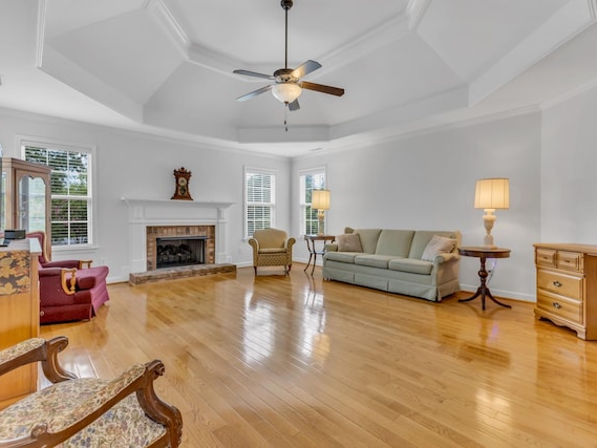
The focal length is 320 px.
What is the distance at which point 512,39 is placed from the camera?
3441 millimetres

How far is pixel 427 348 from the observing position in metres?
2.92

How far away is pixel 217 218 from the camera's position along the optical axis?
273 inches

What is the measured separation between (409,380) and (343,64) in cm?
435

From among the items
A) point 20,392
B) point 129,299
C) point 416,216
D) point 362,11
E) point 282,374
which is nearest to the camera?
point 20,392

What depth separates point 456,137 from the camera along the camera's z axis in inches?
209

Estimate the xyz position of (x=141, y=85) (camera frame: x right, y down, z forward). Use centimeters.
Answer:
(-245, -215, 485)

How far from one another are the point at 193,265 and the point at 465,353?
5.17 m

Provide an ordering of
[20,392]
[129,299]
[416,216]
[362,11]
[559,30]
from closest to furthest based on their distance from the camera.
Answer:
[20,392] → [559,30] → [362,11] → [129,299] → [416,216]

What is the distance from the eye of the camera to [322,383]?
2.30 m

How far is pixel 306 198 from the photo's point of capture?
7.98 metres

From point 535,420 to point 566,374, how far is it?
86 centimetres

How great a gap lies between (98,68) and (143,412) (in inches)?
179

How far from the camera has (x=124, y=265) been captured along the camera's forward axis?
5.70 m

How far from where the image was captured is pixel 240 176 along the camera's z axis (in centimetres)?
735

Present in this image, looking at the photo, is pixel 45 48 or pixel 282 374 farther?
pixel 45 48

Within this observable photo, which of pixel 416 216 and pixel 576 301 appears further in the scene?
pixel 416 216

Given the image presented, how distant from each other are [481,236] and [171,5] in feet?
17.4

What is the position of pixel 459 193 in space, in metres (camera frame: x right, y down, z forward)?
(2.64, -0.50, 5.28)

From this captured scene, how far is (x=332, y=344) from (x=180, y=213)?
4543mm

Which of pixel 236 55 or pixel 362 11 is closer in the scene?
pixel 362 11

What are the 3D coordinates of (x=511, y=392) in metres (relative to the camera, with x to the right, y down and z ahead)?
(1.46, 1.16, 2.20)

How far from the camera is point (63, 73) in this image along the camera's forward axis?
3.67m
